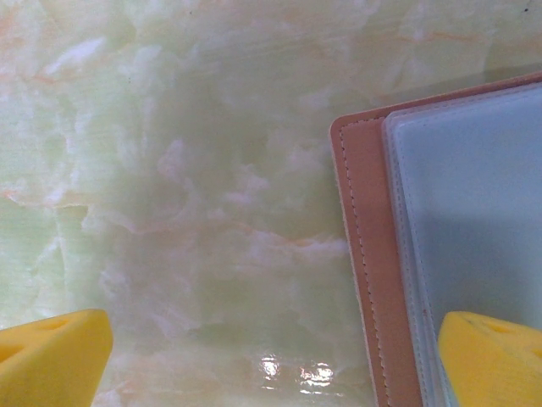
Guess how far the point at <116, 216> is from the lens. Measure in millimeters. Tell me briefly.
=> From the lens, the point at <116, 216> is about 128 mm away.
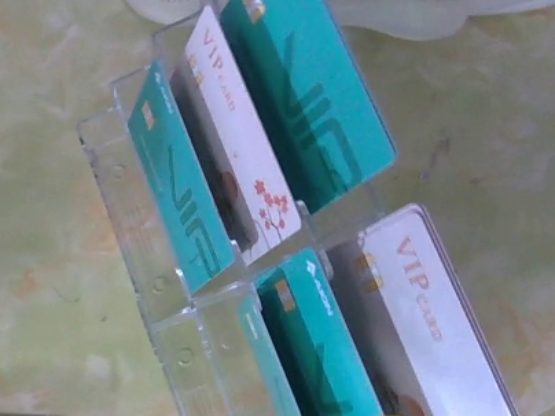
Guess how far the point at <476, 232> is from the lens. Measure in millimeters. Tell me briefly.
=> From the lens, the point at <476, 232> is about 264 mm away.
